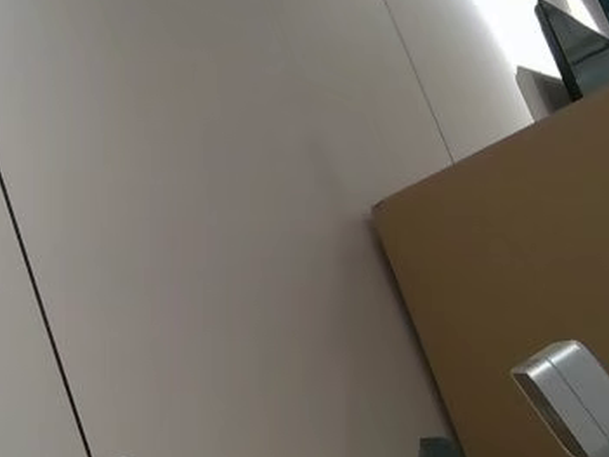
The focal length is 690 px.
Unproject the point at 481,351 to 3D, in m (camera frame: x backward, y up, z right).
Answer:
(-0.969, -0.172, 0.245)

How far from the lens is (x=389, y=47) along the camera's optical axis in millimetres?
1340

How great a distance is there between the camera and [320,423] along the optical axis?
2.674 ft

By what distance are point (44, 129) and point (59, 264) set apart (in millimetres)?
138

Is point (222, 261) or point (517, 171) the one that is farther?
point (517, 171)

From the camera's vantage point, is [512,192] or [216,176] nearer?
[216,176]

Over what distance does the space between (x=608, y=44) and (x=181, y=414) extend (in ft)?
7.421

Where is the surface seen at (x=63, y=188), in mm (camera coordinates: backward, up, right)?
(-645, 39, -233)

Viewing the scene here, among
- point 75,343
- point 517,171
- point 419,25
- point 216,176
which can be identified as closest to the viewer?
point 75,343

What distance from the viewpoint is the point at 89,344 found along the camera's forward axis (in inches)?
24.12

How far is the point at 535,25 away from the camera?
214.5cm

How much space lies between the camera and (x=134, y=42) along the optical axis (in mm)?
792

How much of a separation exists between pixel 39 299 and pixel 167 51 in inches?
14.78

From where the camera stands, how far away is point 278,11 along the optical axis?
1.065 metres

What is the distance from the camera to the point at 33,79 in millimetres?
662

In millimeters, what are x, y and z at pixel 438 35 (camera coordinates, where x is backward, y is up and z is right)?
(-1502, 413, 284)

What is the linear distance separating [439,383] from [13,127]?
2.258 feet

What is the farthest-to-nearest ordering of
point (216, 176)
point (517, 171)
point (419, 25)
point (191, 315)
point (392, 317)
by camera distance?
1. point (419, 25)
2. point (392, 317)
3. point (517, 171)
4. point (216, 176)
5. point (191, 315)

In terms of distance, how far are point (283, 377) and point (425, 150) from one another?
64.8 cm

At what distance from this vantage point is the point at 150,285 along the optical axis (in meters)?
0.689

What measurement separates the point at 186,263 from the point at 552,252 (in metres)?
0.474

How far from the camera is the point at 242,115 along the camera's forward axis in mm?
901

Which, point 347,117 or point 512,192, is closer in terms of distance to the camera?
point 512,192
